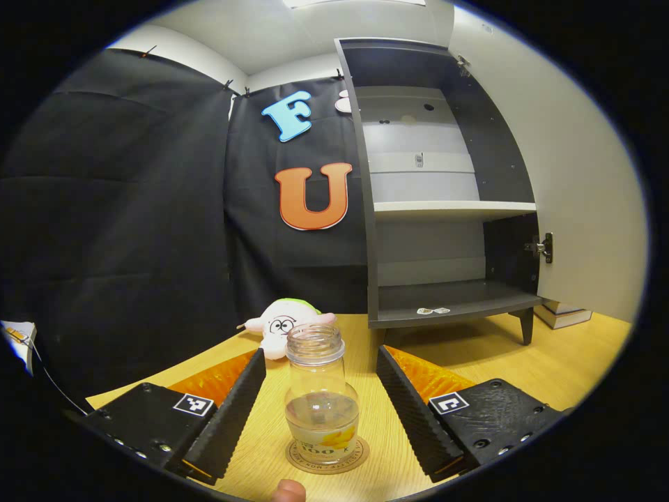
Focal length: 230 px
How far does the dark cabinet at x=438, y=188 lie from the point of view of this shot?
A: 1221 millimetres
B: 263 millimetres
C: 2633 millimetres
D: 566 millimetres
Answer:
D: 566 millimetres
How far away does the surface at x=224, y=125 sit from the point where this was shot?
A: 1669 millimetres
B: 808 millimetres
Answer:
B: 808 millimetres
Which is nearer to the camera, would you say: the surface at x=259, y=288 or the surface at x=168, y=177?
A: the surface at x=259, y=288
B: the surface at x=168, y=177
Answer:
B: the surface at x=168, y=177
